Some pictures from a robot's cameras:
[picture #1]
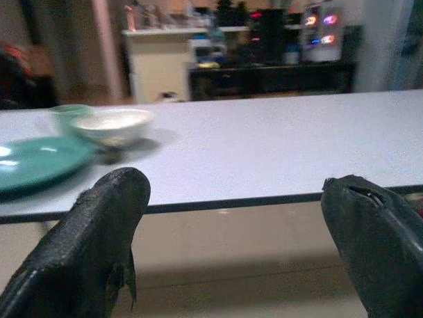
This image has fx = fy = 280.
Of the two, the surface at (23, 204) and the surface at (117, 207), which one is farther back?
The surface at (23, 204).

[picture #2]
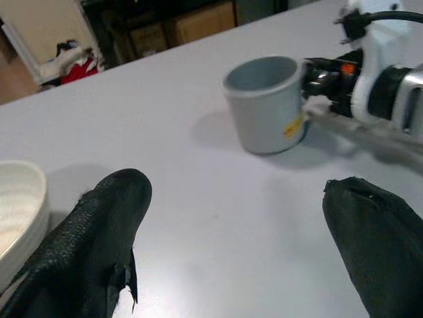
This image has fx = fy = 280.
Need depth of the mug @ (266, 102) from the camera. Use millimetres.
258mm.

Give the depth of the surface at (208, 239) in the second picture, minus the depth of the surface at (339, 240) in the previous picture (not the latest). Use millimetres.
151mm.

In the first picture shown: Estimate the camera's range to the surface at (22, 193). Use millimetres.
394mm.

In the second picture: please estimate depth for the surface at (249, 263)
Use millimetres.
217mm.

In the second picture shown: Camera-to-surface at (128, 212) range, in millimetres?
79mm.

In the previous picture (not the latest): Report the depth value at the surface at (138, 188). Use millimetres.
93mm.

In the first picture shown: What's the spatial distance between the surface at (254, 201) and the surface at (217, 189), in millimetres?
57mm.

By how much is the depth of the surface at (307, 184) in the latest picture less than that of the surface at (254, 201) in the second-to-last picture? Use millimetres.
121mm.

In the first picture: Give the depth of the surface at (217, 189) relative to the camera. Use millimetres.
409mm.

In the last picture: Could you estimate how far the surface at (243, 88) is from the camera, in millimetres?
310mm.

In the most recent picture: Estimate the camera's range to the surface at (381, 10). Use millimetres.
222mm.

